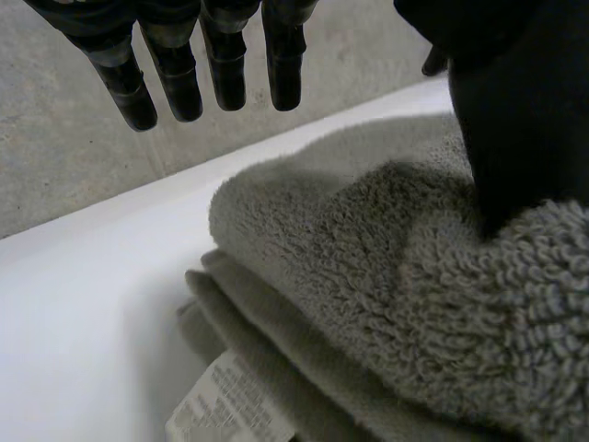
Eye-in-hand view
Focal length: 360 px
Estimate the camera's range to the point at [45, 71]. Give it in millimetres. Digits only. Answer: 500
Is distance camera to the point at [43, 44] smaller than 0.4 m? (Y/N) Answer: N.
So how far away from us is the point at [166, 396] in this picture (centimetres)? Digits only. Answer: 25.9
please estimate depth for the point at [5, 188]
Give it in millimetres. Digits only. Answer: 510
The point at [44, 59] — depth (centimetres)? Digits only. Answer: 49.6
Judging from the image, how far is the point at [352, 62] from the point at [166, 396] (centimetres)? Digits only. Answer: 67.8
